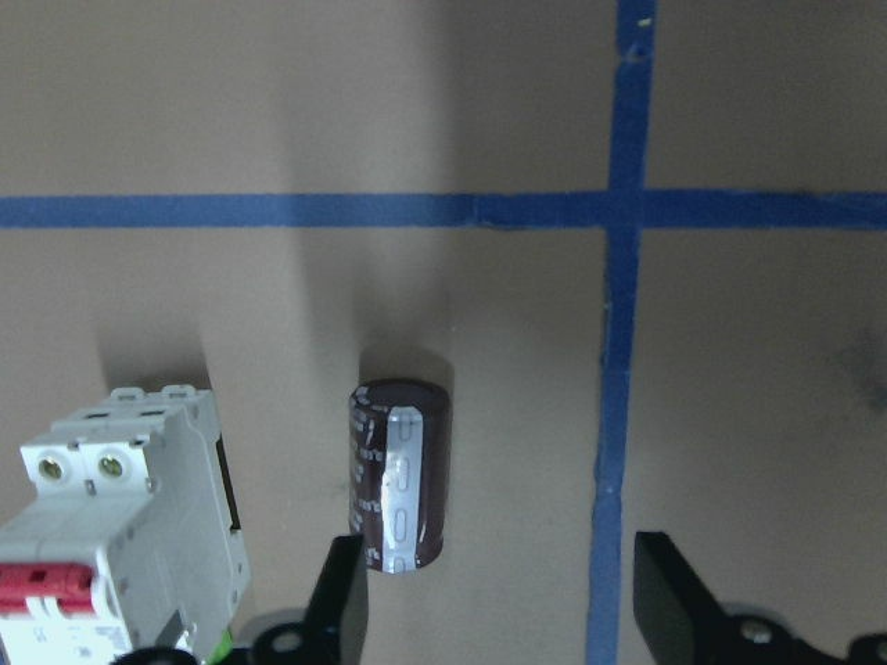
Judging from the image, the capacitor at (398,414) is about 5.7 cm long.
The capacitor at (398,414) has a depth from the camera of 17.6 cm.
For the capacitor at (398,414), the width is 2.8 cm.
